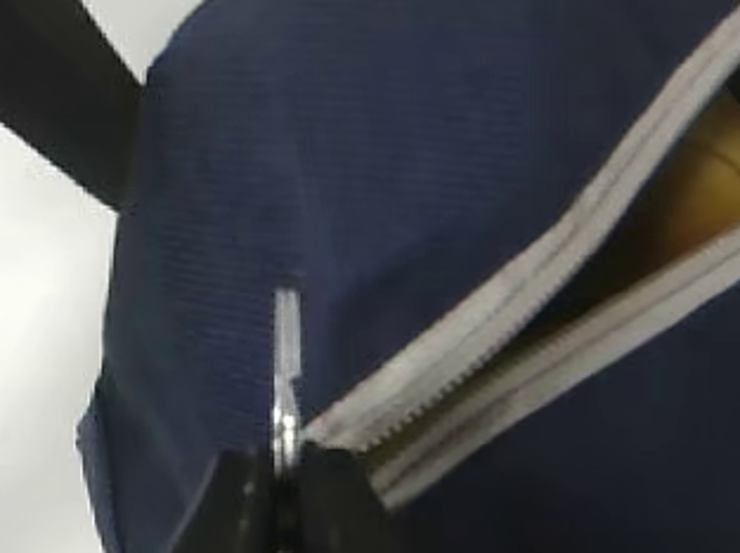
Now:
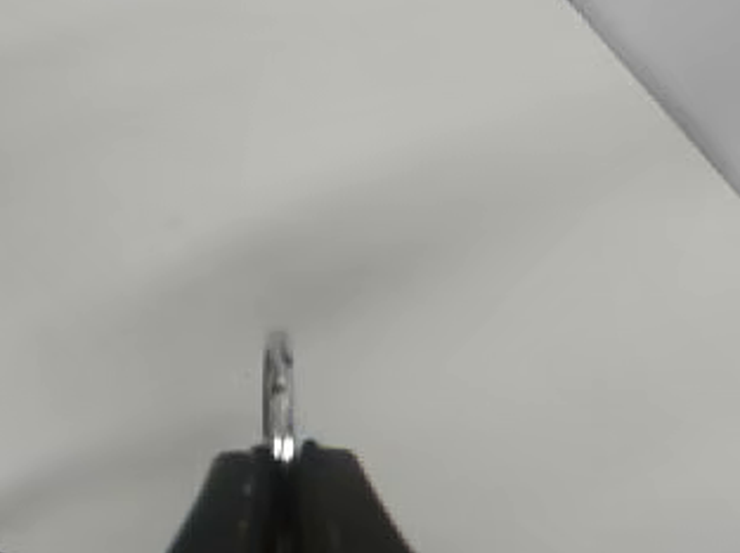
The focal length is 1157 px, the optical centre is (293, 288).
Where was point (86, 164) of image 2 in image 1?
out of view
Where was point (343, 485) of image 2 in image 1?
on the gripper
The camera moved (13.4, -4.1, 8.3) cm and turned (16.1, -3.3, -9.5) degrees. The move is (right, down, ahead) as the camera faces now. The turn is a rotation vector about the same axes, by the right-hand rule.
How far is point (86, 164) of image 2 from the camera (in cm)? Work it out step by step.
In image 1: out of view, so can't triangulate
Depth by eye ≈ 44.1 cm
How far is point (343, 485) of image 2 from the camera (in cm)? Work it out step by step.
In image 1: it moves with the camera, so can't triangulate
Depth by eye ≈ 10.7 cm
